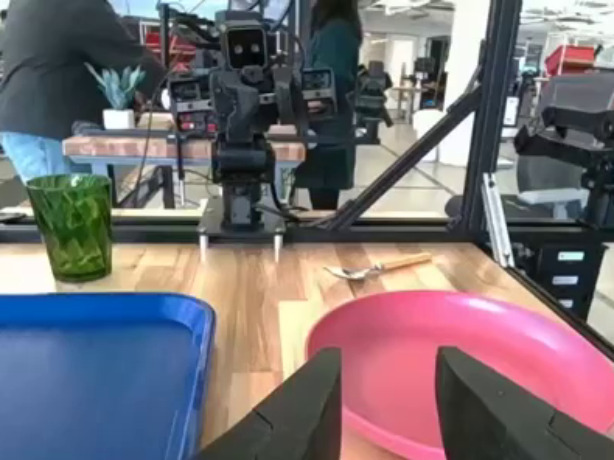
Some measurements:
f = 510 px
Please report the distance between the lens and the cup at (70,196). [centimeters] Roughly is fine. 56 cm
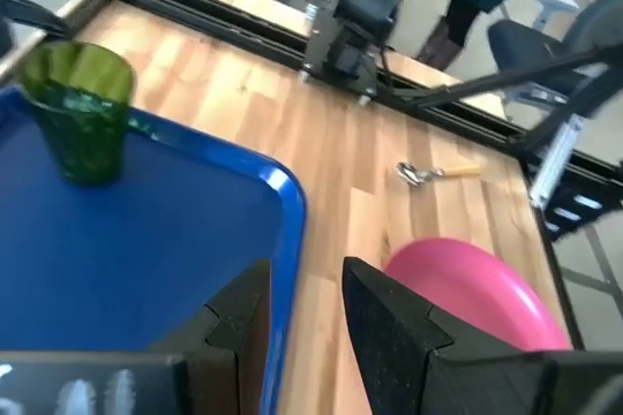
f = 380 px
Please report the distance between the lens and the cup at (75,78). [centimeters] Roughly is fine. 34 cm
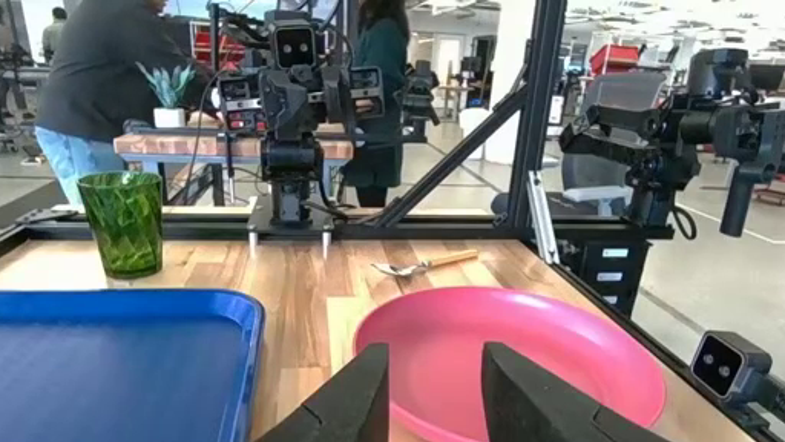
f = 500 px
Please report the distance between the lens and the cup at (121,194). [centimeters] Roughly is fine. 56 cm
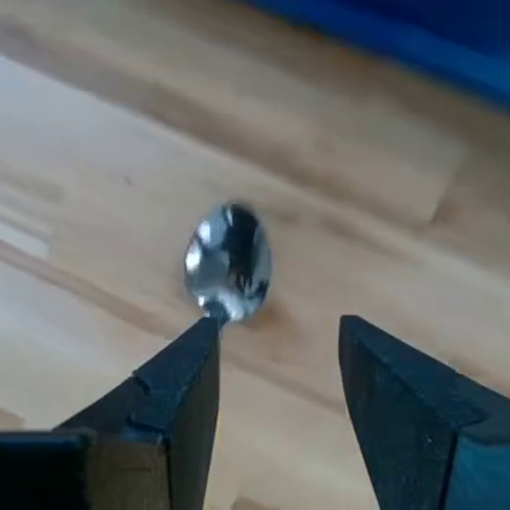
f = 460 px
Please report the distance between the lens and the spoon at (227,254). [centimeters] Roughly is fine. 21 cm
